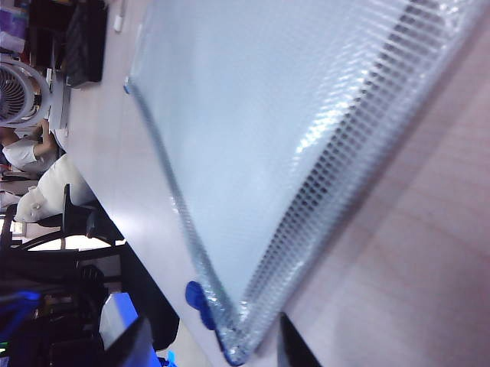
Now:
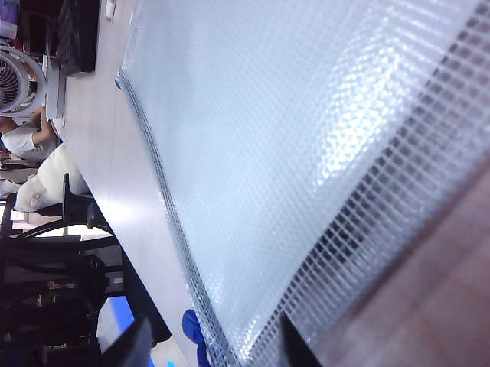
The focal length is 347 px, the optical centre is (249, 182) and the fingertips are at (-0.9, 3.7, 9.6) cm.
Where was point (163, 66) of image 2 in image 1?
[171, 69]
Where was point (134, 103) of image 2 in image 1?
[142, 106]
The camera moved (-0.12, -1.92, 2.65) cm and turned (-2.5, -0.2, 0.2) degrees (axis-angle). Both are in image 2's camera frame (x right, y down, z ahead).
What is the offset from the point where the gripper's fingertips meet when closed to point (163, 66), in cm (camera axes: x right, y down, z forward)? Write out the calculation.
Same point in image 1: (171, 69)
Lens distortion: small, but the parallax is too slight for a reliable depth
Estimated depth ≈ 25.7 cm
Right of the camera = (x − centre x) × depth ÷ focal length = (163 − 249) × 25.7 ÷ 347 = -6.4 cm
Down from the camera = (y − centre y) × depth ÷ focal length = (66 − 182) × 25.7 ÷ 347 = -8.6 cm
From the fingertips = (right, down, depth) − fingertips = (-6.4, -8.6, 25.7) − (-0.9, 3.7, 9.6) = (-5.5, -12.3, 16.1) cm
Would closing now pinch that exact spot? no
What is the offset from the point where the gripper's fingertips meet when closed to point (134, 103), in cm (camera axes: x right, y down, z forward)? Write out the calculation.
Same point in image 1: (142, 106)
Lens distortion: small
With the camera's turn undone = (142, 106) rotated by (2.5, 0.2, -0.2) degrees = (142, 90)
Disparity in y = 90 − 103 = -13 px
Pixels from centre = 90 − 182 = -92 px
Depth = (focal length × move down − pixels from centre × move ahead) ÷ disparity = (347 × (-1.92) − (-92) × 2.65) ÷ (-13) = (-666.24 − (-243.8)) ÷ (-13) = -422.44 ÷ (-13) = 32.5 cm
Right of the camera = (x − centre x) × depth ÷ focal length = (134 − 249) × 32.5 ÷ 347 = -10.8 cm
Down from the camera = (y − centre y) × depth ÷ focal length = (103 − 182) × 32.5 ÷ 347 = -7.4 cm
From the fingertips = (right, down, depth) − fingertips = (-10.8, -7.4, 32.5) − (-0.9, 3.7, 9.6) = (-9.9, -11.1, 22.9) cm
Would closing now pinch that exact spot? no
